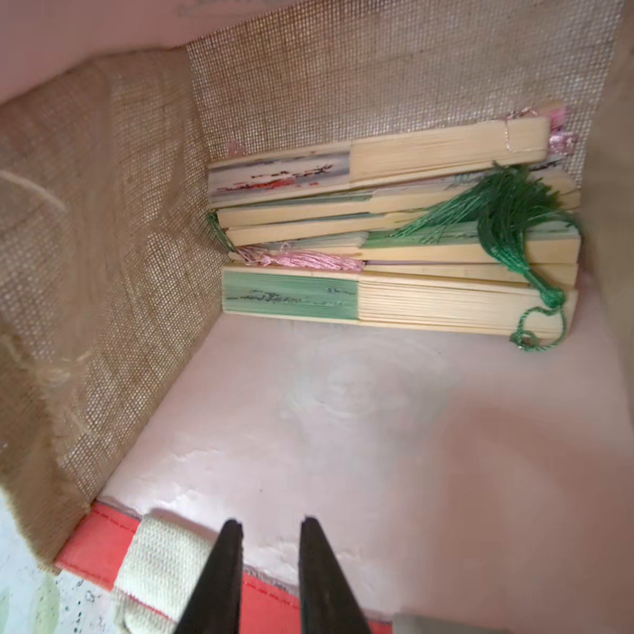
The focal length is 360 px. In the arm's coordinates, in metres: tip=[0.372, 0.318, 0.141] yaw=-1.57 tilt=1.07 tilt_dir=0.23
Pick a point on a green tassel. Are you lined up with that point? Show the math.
Green tassel: at (509, 203)
Where the gripper would land, going straight down: (358, 552)
Gap right in the image ≈ 0.105 m
Gap up in the image ≈ 0.140 m
Image right, in the arm's axes = (cos(yaw), sin(yaw)) = (cos(-1.57), sin(-1.57)) = (0.001, -1.000)
Image up, in the arm's axes = (-sin(yaw), cos(yaw)) = (1.000, 0.001)
Move = gap right * image right + gap up * image up = 0.105 * (0.001, -1.000) + 0.140 * (1.000, 0.001) = (0.140, -0.105) m
Target = tip + move = (0.372, 0.318) + (0.140, -0.105) = (0.512, 0.213) m
Length of the move = sqrt(0.140^2 + (-0.105)^2) = 0.175 m
Lined up (within 0.02 m)? 0.175 >= 0.02, so no
